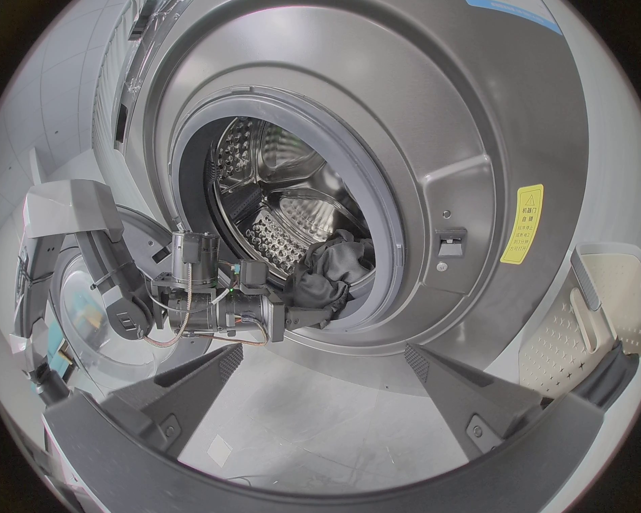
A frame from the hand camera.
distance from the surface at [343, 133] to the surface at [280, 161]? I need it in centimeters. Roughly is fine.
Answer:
43 centimeters
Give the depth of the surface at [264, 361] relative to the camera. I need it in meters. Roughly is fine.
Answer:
0.57 meters
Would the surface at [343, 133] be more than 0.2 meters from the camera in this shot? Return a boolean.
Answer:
false
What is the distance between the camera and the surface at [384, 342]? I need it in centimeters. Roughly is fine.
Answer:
23 centimeters
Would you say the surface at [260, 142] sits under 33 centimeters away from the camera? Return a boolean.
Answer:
false
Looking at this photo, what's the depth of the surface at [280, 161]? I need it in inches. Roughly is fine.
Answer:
18 inches
